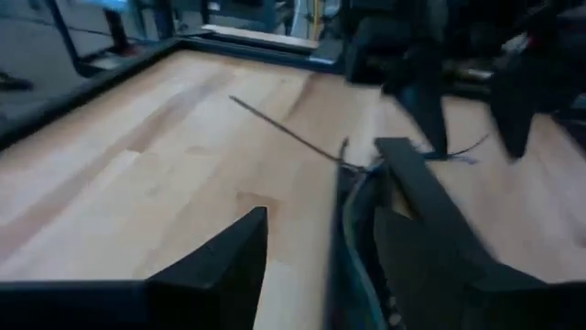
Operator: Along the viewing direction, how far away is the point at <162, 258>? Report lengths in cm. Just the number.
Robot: 25.8
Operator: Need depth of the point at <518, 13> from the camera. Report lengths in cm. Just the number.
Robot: 23.2
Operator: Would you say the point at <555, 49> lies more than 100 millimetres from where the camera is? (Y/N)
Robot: Y.
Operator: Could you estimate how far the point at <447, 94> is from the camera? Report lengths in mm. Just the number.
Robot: 554
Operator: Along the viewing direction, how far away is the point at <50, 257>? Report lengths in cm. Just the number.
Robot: 25.2
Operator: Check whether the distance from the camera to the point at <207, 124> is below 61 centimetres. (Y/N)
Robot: Y.
